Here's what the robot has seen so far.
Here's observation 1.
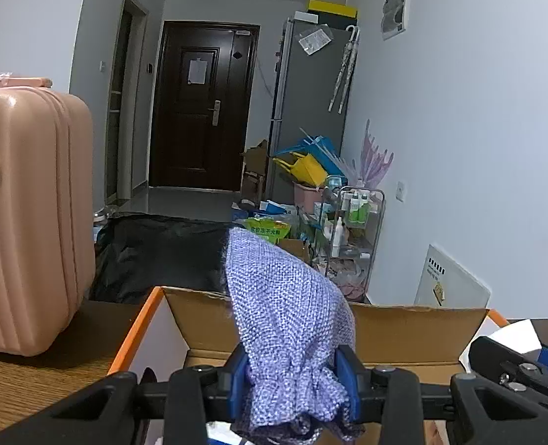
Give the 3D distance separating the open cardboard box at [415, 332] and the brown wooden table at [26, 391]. Approx. 35.8 cm
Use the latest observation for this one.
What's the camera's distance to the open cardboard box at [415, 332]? Approx. 32.1 cm
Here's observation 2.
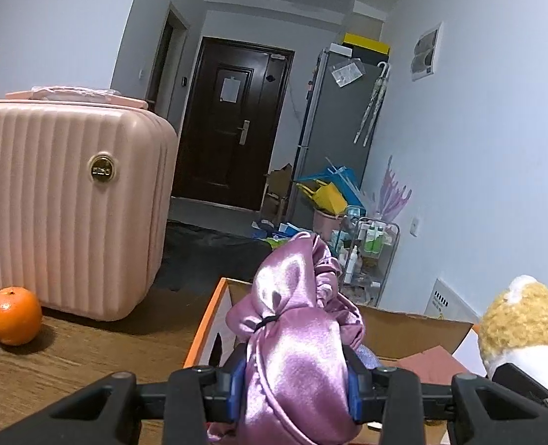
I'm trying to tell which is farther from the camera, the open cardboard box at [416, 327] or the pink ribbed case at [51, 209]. The open cardboard box
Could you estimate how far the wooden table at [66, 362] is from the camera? Approx. 29.7 cm
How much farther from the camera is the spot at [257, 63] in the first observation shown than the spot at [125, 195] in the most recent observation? 383.7 cm
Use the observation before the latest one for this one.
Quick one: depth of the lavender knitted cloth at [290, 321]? Approx. 13.5 cm
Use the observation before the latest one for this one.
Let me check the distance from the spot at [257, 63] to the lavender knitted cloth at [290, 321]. Approx. 449.6 cm
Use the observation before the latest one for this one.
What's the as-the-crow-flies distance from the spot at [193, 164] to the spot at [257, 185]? Approx. 106.1 cm
